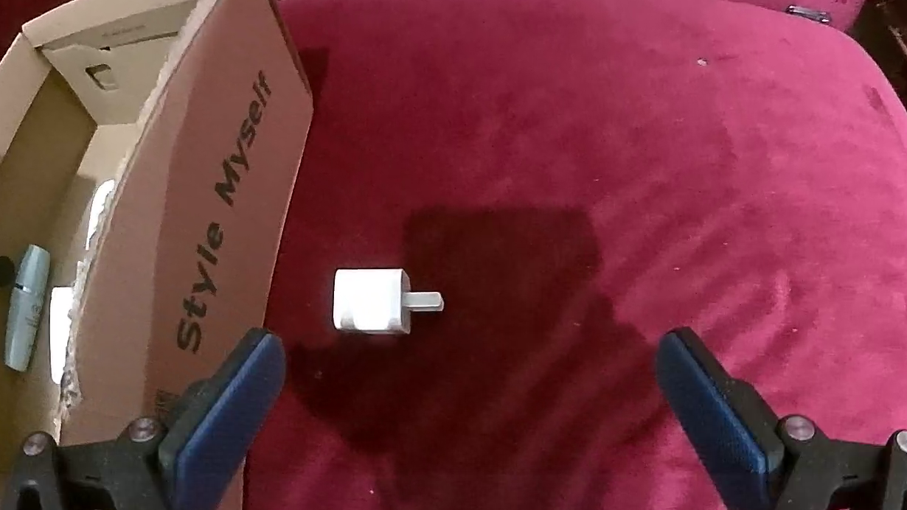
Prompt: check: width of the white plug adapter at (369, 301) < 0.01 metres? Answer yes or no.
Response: No

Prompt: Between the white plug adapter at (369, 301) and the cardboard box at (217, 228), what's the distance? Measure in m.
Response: Around 0.070 metres, point to point.

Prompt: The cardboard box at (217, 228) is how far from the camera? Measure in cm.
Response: About 16.1 centimetres from the camera.

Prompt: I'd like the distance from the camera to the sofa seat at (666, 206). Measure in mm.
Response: I'd say 224 millimetres.

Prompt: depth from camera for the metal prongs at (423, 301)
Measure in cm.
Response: Maybe 18.7 centimetres.

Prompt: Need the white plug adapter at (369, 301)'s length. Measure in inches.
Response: That's around 1.8 inches.

